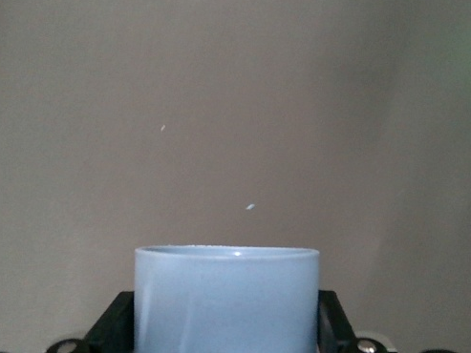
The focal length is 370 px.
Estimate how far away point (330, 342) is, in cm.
12.7
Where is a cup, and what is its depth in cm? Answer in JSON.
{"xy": [225, 314], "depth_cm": 11.2}
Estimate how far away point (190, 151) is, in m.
0.50
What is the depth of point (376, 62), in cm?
50.6
